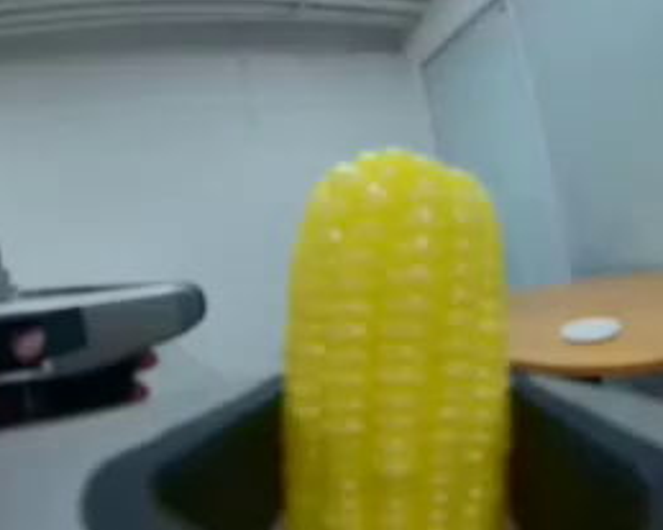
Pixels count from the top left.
Q1. Work out which of the spot at pixel (610, 26) and the spot at pixel (244, 134) is closer to the camera. Use a full sentence.
A1. For the spot at pixel (610, 26) versus the spot at pixel (244, 134), closer to the camera is the spot at pixel (610, 26).

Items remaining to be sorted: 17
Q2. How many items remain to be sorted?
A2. 17 items

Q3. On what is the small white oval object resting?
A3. The small white oval object is resting on a wooden-coloured surface.

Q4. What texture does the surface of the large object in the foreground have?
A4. Rows of shiny, rounded bumps

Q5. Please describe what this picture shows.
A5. The picture shows a yellow corn cob held close to the camera in front of a dark grey open container, with a pale wall, a grey and black device on the left and a wooden-coloured surface on the right.

Q6. What distance is the point seen at (590, 334) from the camera at? Measure in m. Use a full sentence.
A6. Measured from the camera, the point seen at (590, 334) is 0.83 meters away.

